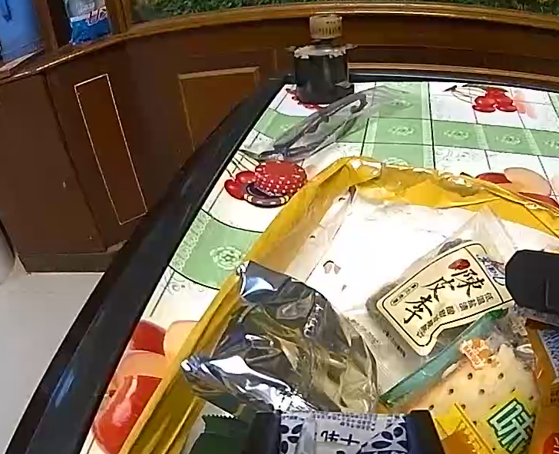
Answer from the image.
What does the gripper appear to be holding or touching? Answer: A white packet with a dark blue pattern
Checking: how far is the silver foil bag seen at (280, 346) from my camera right now? Answer in meters. Roughly is fine. Just the number. Answer: 0.15
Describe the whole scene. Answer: A table with a fruit-patterned, checked covering holds a yellow-edged container full of packaged snacks. A dark jar and a clear plastic bag sit on the table behind it. Brown wood-paneled furniture stands in the background.
Out of the spot at (83, 352) and the spot at (502, 92), which one is the farther away? Answer: spot at (502, 92)
The spot at (238, 33): how much farther than the spot at (541, 333)? Answer in meters. Roughly is fine. Just the number. Answer: 1.01
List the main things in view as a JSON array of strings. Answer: ["yellow-edged container", "shiny silver foil bag", "clear packet with a cream label and Chinese writing", "cracker packet", "white and blue packet", "dark jar", "clear plastic bag with a dark item", "fruit-patterned table covering", "brown wooden paneling"]
Looking at this photo, what's the depth of the spot at (28, 139)? Answer in meters. Roughly is fine. Just the number. Answer: 1.25
